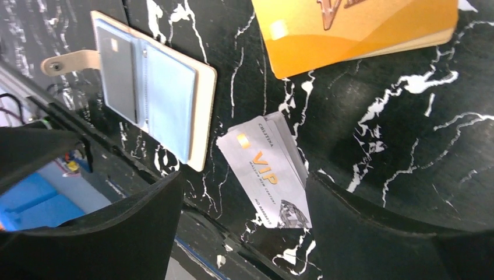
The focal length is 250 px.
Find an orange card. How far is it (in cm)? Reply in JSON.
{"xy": [355, 38], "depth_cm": 11.9}
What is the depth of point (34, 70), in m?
0.41
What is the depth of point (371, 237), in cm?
7.1
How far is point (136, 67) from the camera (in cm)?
23.1
